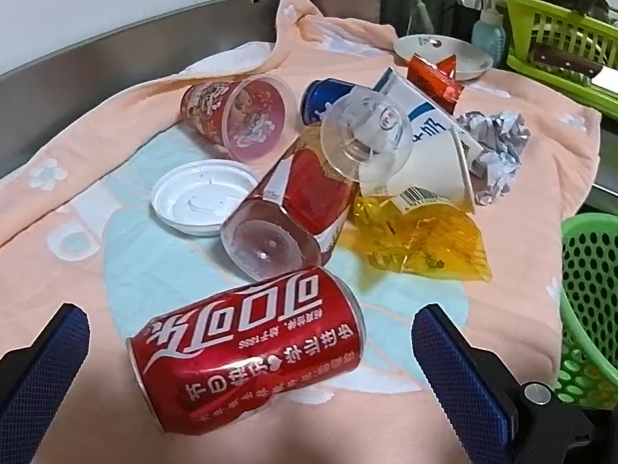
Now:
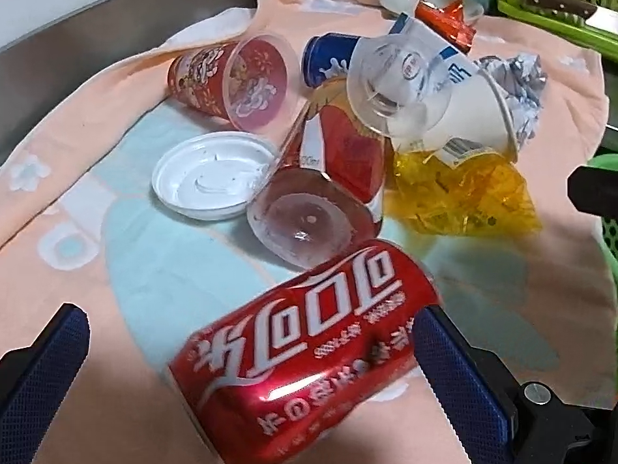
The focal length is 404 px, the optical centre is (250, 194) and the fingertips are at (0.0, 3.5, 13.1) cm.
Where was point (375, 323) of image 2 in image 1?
[292, 330]
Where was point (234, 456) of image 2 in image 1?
[166, 417]
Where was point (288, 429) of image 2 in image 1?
[210, 399]
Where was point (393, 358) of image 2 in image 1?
[304, 361]
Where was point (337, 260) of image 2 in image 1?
[276, 278]
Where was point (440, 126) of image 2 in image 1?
[400, 175]
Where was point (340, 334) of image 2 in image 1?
[262, 333]
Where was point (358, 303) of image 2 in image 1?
[282, 312]
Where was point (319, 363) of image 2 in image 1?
[240, 352]
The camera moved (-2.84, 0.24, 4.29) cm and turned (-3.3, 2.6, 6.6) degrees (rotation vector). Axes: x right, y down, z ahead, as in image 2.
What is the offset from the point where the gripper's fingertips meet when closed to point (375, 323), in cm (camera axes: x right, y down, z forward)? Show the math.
In image 1: (292, 330)
Lens distortion: too large to triangulate
Depth by eye ≈ 13.8 cm
Right of the camera ≈ 4.6 cm
Down from the camera ≈ 4.8 cm
From the fingertips = (right, down, depth) - fingertips = (4.6, 4.8, 13.8) - (0.0, 3.5, 13.1) = (4.6, 1.3, 0.7) cm
Between the fingers? maybe
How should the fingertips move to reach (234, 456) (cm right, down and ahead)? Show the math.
In image 1: (166, 417)
Lens distortion: too large to triangulate
Depth by eye ≈ 11.6 cm
Right of the camera ≈ -0.5 cm
Down from the camera ≈ 8.9 cm
From the fingertips = (right, down, depth) - fingertips = (-0.5, 8.9, 11.6) - (0.0, 3.5, 13.1) = (-0.5, 5.4, -1.5) cm
Between the fingers? no
